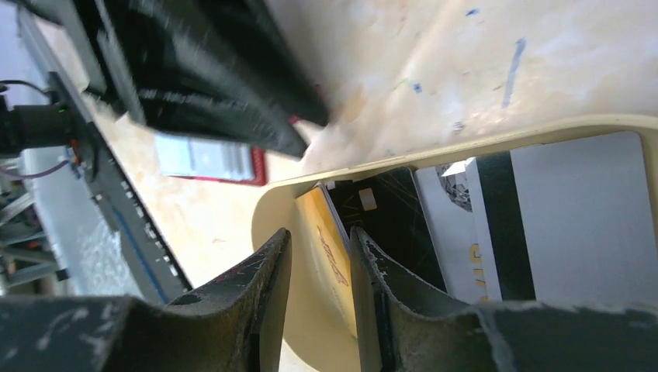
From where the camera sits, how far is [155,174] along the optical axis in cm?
36.3

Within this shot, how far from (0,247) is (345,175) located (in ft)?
12.539

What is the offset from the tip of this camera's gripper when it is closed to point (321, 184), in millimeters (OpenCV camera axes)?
(0, -22, 11)

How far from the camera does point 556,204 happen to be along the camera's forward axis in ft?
0.407

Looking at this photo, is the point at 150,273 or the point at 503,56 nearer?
the point at 503,56

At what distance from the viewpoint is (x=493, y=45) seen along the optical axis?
0.128 m

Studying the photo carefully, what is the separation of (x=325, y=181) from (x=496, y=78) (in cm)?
8.7

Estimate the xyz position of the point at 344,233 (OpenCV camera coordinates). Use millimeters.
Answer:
(7, 21, 156)

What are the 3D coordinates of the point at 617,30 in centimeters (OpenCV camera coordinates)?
(9.1, -5.0, 10.5)

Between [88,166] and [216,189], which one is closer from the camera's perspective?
[216,189]

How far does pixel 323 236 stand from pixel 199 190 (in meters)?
0.181

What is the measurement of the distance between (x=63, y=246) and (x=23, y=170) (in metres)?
0.343

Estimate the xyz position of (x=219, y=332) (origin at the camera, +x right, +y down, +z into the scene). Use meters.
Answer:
(-0.016, 0.022, 0.050)

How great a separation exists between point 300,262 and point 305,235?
1.6 cm

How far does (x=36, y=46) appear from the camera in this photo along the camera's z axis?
592mm

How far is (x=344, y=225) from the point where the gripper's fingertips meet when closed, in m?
0.019

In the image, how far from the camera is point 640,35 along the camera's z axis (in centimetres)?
10.2

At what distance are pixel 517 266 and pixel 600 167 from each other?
1.89 inches

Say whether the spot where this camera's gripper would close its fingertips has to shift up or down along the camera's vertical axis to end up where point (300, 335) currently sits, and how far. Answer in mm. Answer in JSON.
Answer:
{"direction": "down", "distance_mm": 61}

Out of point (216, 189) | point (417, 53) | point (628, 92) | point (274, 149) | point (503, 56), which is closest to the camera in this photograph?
point (628, 92)

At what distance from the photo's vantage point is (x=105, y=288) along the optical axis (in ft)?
1.927

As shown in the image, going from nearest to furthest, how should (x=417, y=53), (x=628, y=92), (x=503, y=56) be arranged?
(x=628, y=92), (x=503, y=56), (x=417, y=53)

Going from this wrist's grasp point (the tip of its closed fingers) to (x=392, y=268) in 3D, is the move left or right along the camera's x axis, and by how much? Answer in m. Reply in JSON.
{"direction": "right", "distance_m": 0.022}

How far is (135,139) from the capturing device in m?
0.382

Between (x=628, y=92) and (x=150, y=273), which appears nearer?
(x=628, y=92)

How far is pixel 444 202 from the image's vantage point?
151 millimetres

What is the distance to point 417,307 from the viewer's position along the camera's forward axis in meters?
0.068
